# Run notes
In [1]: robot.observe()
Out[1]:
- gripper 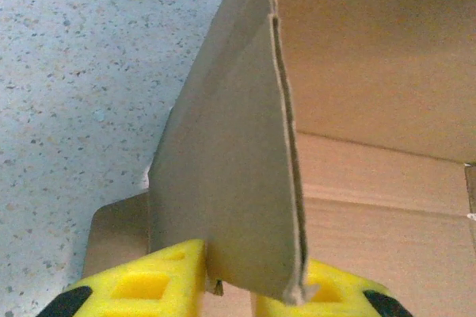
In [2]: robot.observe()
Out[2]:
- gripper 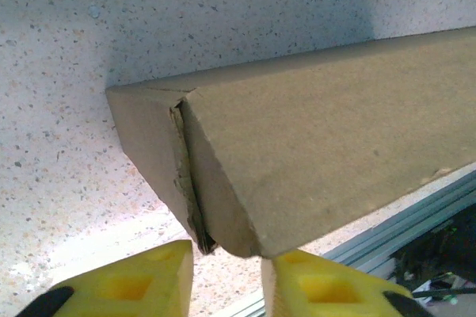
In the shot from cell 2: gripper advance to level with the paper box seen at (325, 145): 9 mm
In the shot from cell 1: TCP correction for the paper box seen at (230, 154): 1 mm to the right, 33 mm up
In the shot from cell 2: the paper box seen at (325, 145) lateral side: Right
